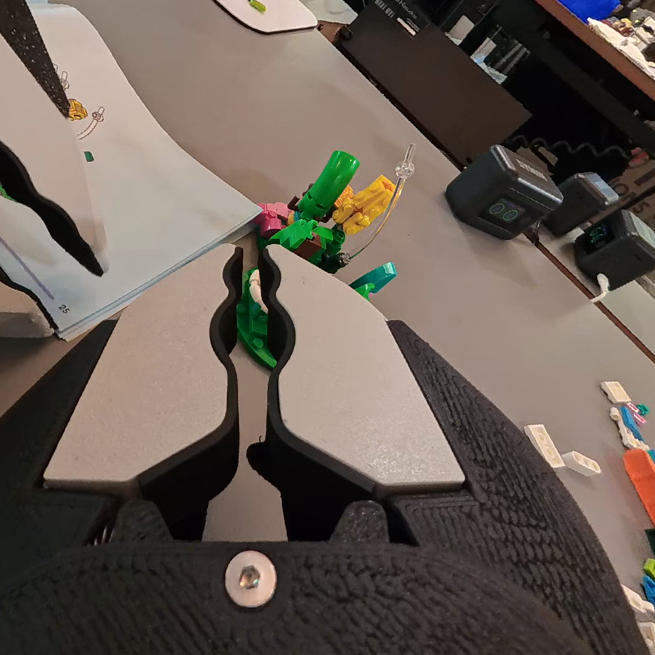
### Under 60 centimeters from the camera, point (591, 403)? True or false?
True

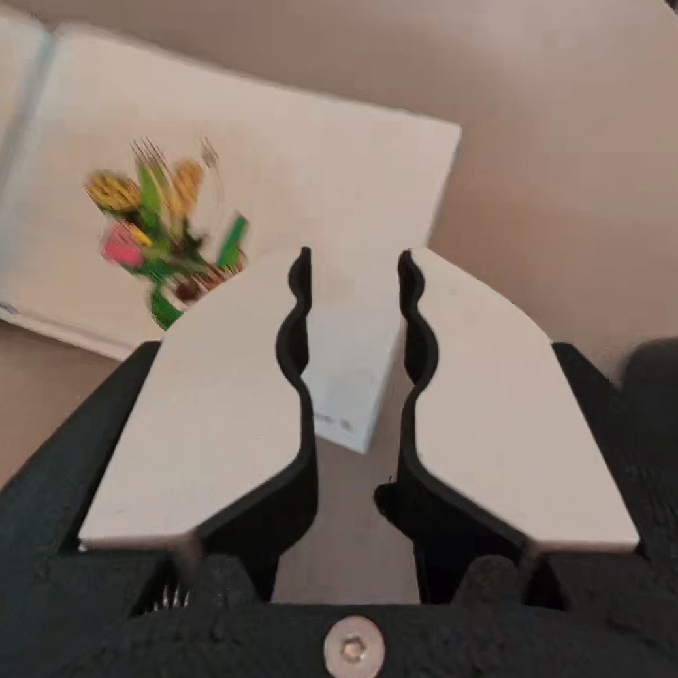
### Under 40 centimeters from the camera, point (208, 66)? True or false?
True

